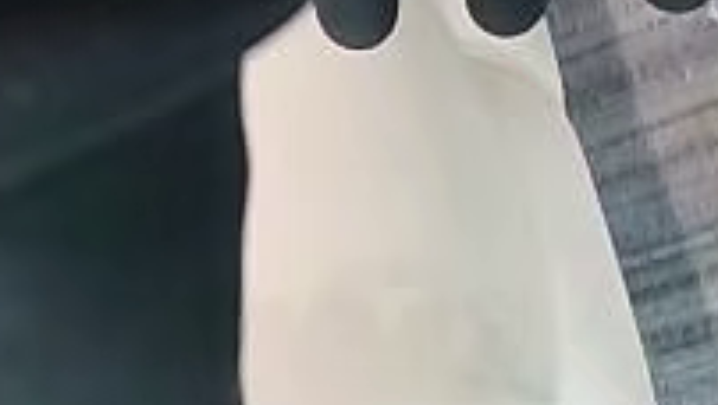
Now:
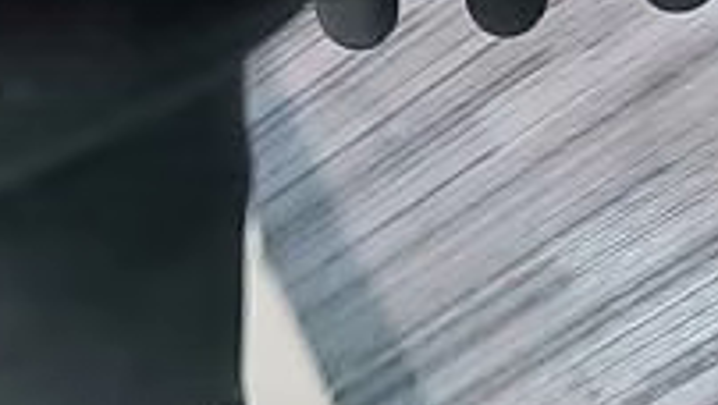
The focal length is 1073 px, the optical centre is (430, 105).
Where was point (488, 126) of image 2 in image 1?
out of view
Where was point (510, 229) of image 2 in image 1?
out of view
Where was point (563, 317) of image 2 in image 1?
out of view
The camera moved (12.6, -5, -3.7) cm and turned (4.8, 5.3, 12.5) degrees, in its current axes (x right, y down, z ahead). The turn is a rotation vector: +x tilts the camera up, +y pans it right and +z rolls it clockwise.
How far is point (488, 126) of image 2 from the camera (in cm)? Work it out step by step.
Match in image 1: out of view, so can't triangulate
Depth by eye ≈ 65.1 cm
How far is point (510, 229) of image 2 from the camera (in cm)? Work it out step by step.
Match in image 1: out of view, so can't triangulate
Depth by eye ≈ 63.2 cm
